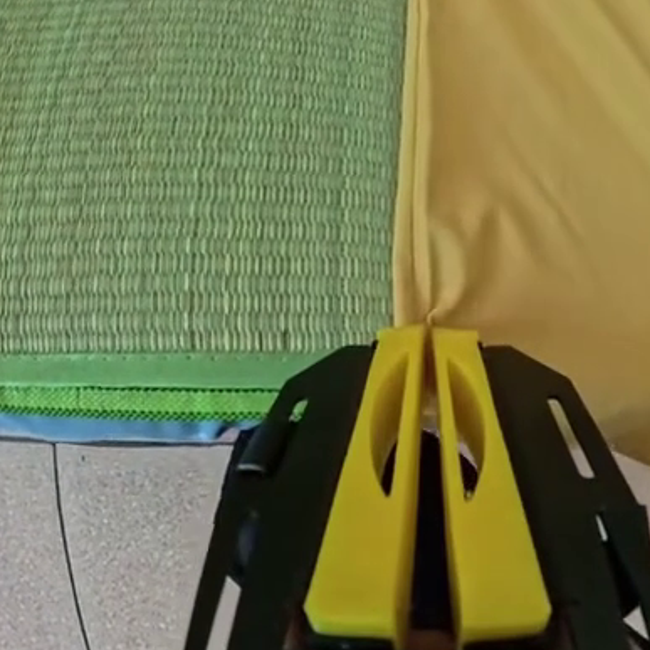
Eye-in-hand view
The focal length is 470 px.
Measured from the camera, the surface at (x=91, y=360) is eight inches away.
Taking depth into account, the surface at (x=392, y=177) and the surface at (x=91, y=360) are six inches apart.
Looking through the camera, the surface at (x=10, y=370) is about eight inches away.
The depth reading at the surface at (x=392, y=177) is eight inches.
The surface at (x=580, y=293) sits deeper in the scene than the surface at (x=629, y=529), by six inches.
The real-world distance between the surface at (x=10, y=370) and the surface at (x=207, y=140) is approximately five inches.
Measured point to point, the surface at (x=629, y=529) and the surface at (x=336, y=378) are three inches apart.
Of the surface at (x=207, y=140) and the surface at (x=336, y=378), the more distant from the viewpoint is the surface at (x=207, y=140).
